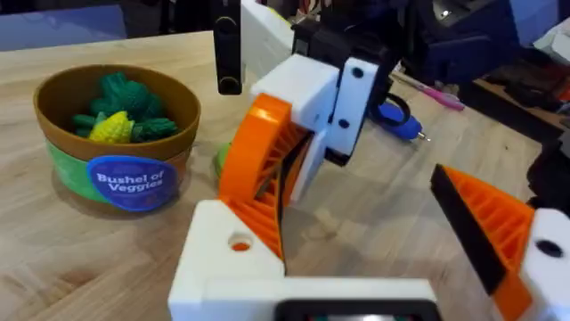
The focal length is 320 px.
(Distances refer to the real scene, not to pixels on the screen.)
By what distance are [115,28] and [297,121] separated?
1.69 metres

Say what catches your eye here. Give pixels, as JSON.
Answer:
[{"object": "white holder", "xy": [218, 262]}]

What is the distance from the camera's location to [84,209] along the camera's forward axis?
0.31 metres

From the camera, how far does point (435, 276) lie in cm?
37.4

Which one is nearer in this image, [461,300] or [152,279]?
[152,279]

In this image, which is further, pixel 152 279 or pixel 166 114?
pixel 166 114

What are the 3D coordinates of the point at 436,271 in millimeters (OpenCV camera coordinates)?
(182, 127, 382)

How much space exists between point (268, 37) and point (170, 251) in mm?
210

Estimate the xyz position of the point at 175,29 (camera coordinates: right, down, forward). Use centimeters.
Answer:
(-87.6, -109.1, 264.5)

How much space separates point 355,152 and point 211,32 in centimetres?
46.8

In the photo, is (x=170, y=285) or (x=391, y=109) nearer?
(x=170, y=285)

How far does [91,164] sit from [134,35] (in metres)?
2.76

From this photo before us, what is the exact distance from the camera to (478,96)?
1763 mm

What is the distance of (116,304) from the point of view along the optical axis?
10.07 inches

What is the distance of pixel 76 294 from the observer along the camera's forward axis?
0.25m

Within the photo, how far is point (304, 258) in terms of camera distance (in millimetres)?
342

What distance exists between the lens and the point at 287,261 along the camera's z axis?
33.2 centimetres

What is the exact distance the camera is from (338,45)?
0.19 meters
